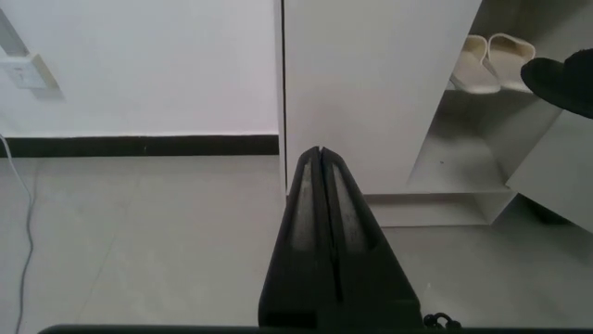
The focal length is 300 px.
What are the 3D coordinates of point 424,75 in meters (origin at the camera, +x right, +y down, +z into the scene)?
(0.202, -0.148, 0.471)

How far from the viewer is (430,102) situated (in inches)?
20.02

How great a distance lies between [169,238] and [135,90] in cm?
39.5

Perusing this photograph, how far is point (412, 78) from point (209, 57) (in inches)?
19.24

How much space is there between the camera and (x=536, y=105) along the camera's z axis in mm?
619

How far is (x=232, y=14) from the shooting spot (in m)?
0.669

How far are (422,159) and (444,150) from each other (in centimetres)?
7.1

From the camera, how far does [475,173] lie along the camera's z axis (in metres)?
0.724

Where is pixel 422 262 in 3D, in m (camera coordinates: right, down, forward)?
(0.311, 0.222, 0.737)

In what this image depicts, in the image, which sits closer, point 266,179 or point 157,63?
point 157,63

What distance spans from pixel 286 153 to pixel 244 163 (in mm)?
389

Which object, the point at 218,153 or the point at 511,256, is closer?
the point at 511,256

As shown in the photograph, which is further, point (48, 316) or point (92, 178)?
point (92, 178)

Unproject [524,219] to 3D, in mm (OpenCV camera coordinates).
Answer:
(631, 133, 828)

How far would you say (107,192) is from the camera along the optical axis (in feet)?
2.808

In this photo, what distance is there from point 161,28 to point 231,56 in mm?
162

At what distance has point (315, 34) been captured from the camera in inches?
16.22

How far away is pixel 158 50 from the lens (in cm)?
72.0

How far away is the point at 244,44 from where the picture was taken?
0.717 m

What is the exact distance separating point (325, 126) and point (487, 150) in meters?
0.503

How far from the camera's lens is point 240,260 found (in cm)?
72.7
